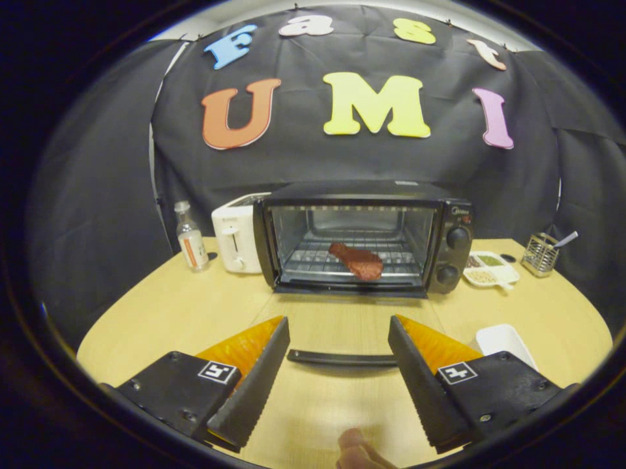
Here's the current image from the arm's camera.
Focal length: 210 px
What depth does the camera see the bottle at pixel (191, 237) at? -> About 44.5 cm from the camera.
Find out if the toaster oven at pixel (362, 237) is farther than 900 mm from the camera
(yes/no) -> No.
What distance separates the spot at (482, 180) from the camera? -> 55.3 cm or so.
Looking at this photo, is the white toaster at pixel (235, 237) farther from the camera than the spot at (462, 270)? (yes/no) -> Yes.
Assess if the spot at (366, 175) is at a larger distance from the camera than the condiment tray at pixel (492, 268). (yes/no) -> Yes.
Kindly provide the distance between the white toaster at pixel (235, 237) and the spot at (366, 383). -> approx 37.3 cm
